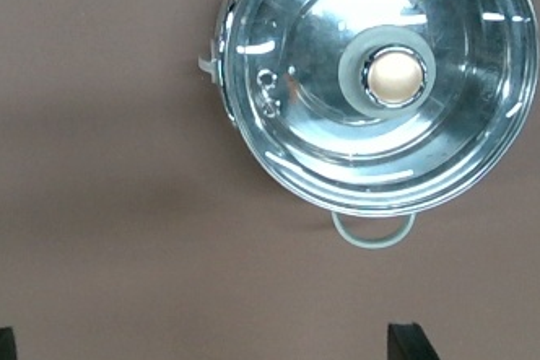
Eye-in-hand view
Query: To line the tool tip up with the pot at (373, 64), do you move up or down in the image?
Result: up
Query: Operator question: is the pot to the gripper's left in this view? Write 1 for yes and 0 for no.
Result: 0
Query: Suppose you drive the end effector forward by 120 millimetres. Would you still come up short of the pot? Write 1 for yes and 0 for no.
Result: 1
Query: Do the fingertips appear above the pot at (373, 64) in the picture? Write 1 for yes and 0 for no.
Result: 0
